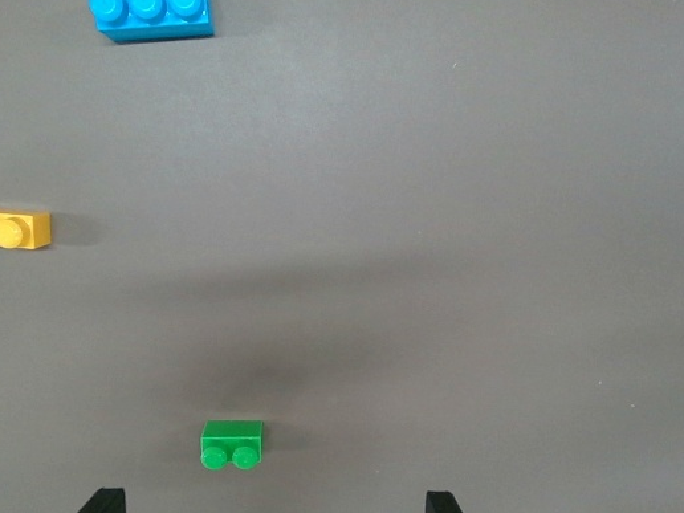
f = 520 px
distance the orange-yellow two-stud plastic brick located at (3, 229) to the blue three-stud brick located at (150, 9) = 9 inches
the small green two-stud brick located at (232, 444) z-depth = 22 inches
